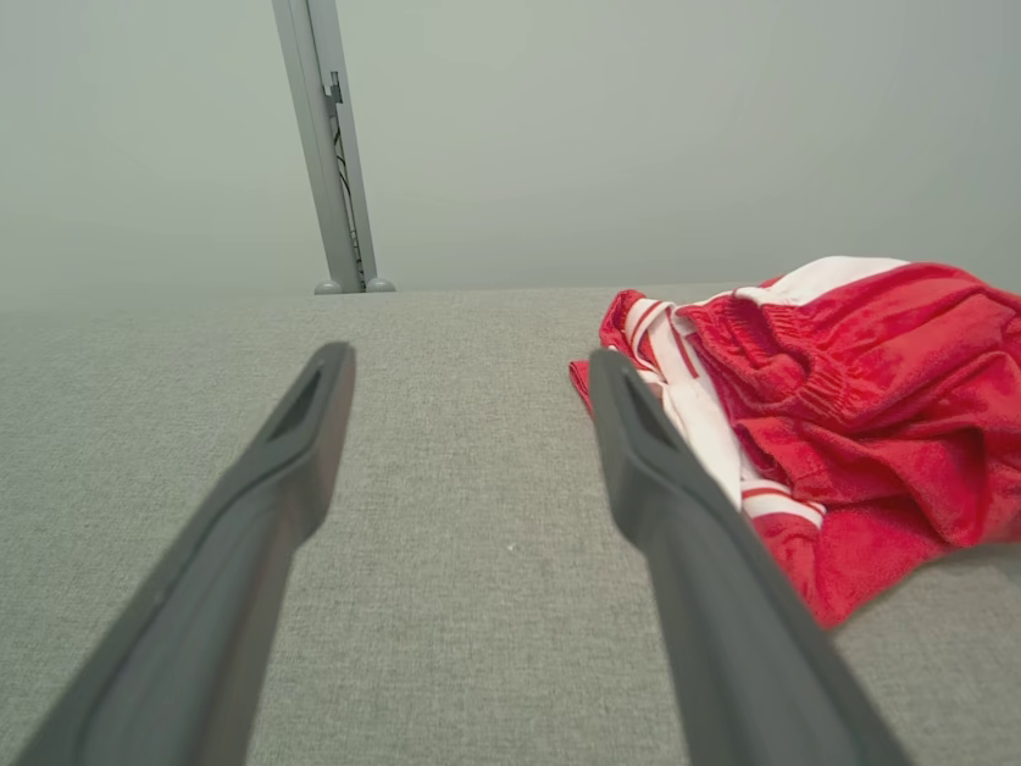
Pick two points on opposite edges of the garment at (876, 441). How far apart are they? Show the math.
Actual size ≈ 15.1 cm
Opposite edges: (808, 265), (923, 561)
Size in pixels = sqrt((923 - 808)^2 + (561 - 265)^2) = 318 px
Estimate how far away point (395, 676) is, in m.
0.212
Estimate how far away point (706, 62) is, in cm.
62.4
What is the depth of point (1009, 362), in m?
0.231
